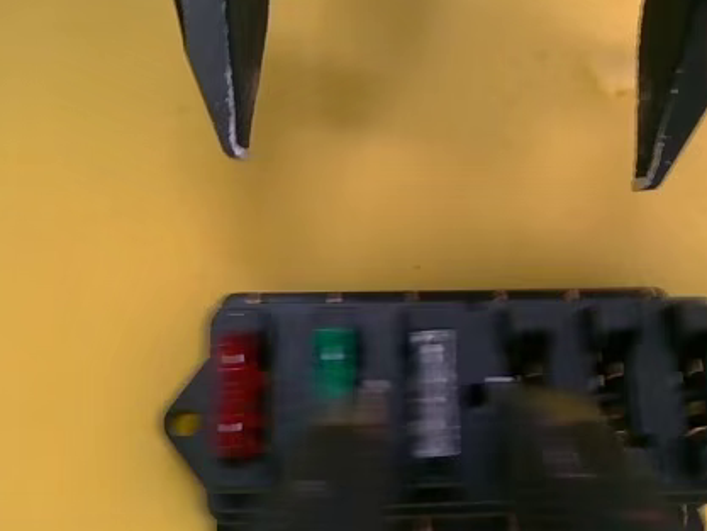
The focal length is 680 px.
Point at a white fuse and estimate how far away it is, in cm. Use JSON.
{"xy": [431, 392], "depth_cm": 11.1}
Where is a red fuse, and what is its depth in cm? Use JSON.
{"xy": [238, 399], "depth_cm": 10.8}
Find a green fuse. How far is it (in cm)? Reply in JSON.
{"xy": [334, 358], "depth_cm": 11.0}
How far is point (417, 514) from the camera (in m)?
0.111
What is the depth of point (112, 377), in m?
0.132
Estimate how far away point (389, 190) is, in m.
0.149
